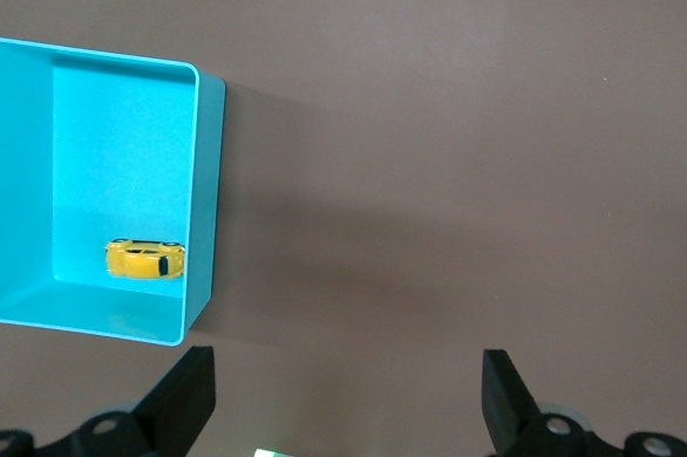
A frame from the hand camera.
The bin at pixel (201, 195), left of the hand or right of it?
Looks like left.
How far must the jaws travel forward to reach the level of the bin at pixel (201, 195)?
Approximately 35.9 cm.
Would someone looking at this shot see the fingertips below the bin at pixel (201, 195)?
Yes.
